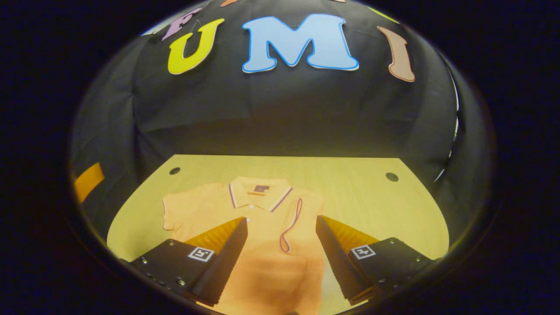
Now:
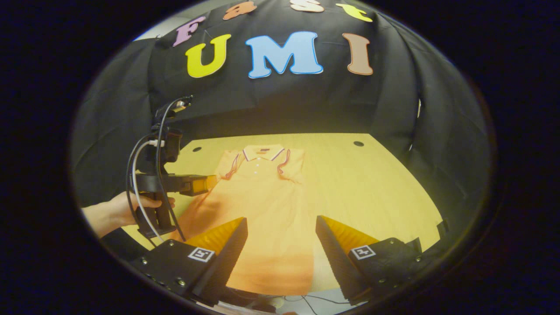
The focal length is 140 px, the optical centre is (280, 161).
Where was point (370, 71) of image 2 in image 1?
[412, 78]
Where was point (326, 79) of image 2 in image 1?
[362, 81]
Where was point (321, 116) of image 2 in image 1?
[347, 134]
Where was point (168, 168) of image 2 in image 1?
[139, 194]
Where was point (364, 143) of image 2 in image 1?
[398, 176]
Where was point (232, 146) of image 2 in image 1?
[218, 173]
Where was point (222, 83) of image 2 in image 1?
[207, 81]
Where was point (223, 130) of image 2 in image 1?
[208, 146]
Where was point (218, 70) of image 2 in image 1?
[201, 63]
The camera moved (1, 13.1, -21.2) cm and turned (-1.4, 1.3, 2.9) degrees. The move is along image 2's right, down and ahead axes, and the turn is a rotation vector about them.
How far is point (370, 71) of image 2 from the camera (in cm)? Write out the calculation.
Match in image 1: (412, 78)
Lens distortion: too large to triangulate
Depth by eye ≈ 45.0 cm
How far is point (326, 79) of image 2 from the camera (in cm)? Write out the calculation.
Match in image 1: (362, 81)
Lens distortion: too large to triangulate
Depth by eye ≈ 52.3 cm
